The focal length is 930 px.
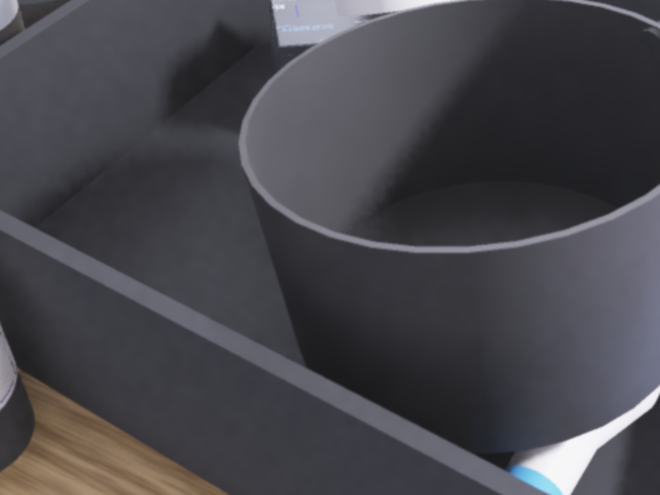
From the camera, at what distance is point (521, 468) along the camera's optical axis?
1.339 feet

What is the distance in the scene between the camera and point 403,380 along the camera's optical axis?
1.248ft

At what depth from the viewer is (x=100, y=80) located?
57.4cm

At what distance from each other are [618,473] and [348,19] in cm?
31.7

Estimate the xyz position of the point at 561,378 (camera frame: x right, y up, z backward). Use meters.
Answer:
(0.091, -0.052, -0.369)

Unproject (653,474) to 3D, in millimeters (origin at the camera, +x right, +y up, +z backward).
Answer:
(157, -110, -455)

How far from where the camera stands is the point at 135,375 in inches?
16.65

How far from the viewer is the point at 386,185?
529 millimetres

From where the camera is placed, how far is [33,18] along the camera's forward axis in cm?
71.1

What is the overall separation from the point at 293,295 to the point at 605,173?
0.642 feet

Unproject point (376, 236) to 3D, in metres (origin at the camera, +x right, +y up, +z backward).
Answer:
(0.026, 0.006, -0.518)

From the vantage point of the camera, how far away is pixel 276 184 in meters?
0.453

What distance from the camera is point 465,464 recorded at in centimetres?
32.5

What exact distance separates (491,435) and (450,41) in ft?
0.688

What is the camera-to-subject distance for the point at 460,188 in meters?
0.539
